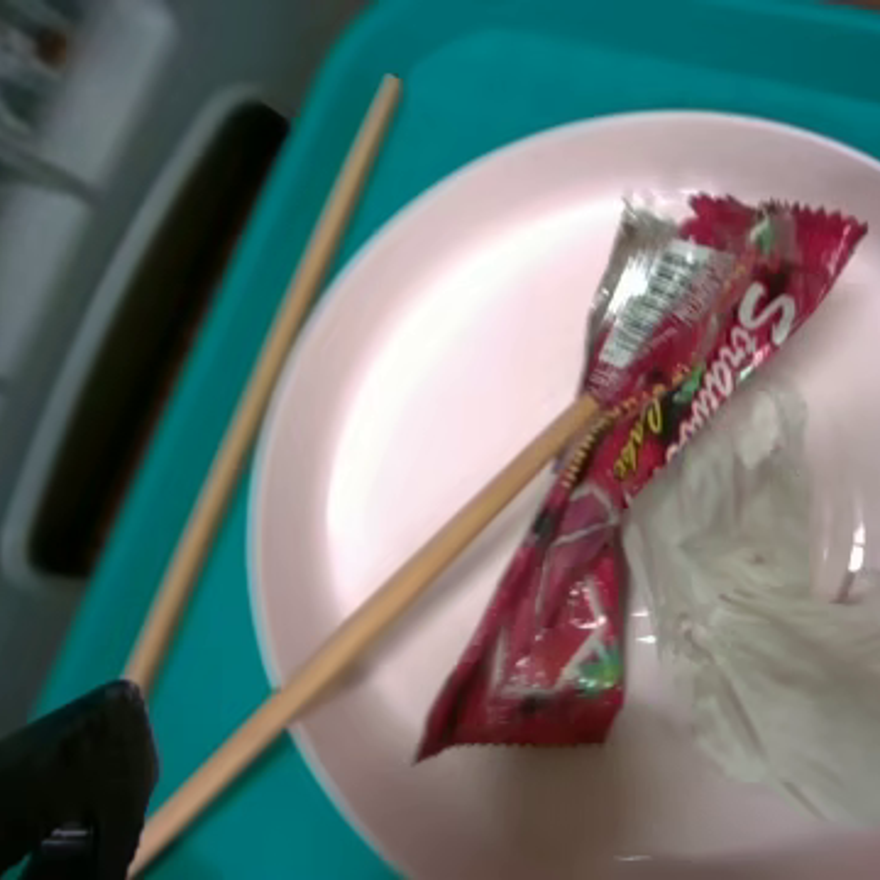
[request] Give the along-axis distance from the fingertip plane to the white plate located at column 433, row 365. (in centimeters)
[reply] 12.9 cm
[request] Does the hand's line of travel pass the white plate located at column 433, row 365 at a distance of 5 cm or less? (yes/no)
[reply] yes
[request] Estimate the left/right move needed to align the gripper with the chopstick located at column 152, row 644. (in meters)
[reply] left by 0.110 m
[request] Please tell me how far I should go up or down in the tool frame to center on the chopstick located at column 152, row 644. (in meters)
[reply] down by 0.080 m
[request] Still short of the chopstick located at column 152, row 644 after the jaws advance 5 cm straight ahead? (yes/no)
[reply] yes
